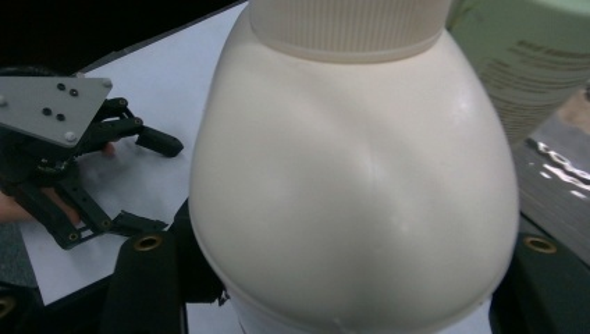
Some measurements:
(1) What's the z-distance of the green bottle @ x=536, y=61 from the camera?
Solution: Approx. 5.7 inches.
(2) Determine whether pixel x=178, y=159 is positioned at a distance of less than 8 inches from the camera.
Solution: No.
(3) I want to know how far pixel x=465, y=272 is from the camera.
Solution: Approx. 2.3 inches.
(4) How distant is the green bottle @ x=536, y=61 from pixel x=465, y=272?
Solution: Approx. 5.4 inches.
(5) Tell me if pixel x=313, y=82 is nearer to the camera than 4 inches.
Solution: Yes.
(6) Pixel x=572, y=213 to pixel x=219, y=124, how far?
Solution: Approx. 13.4 inches.
